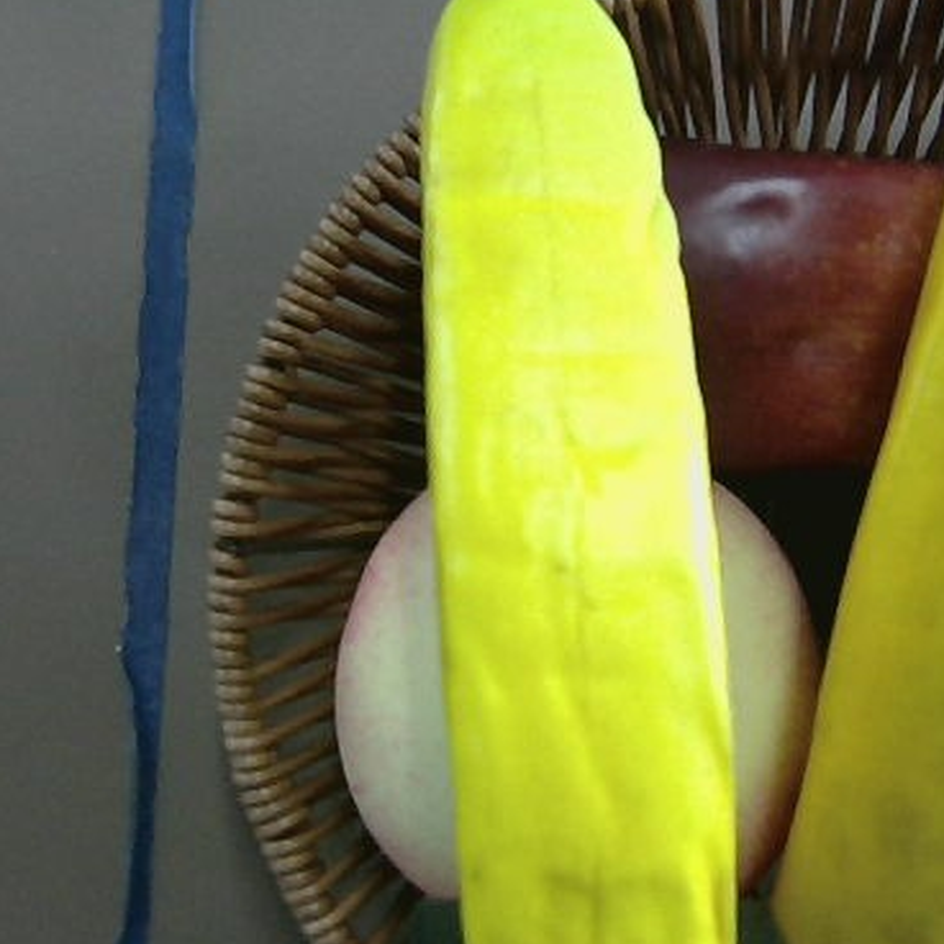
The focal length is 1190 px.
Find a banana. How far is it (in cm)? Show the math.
Pixel: (565, 411)
Edge pixels: (429, 464), (703, 445)
Size in the image = √((703 − 429)² + (464 − 445)²) = 275 px
Real size ≈ 3.3 cm
Depth = focal length × real size / size in the image = 1190 × 3.3 / 275 = 14.3 cm
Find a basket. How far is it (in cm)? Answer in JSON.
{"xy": [837, 39], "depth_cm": 22.1}
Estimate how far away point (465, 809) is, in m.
0.137
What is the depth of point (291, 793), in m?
0.210
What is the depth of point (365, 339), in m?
0.220
